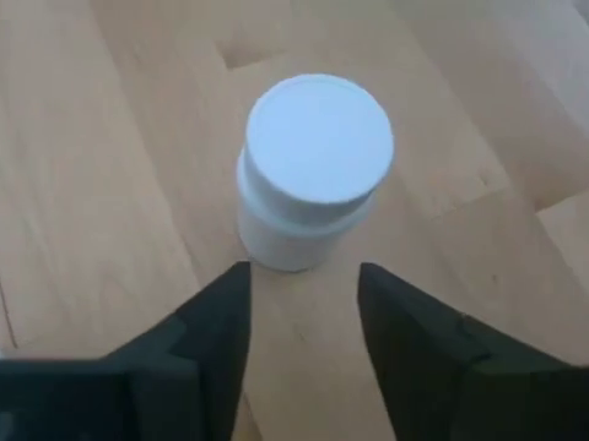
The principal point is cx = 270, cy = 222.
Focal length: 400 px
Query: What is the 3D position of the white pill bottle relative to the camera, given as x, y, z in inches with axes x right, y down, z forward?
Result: 0.4, -0.5, 3.6
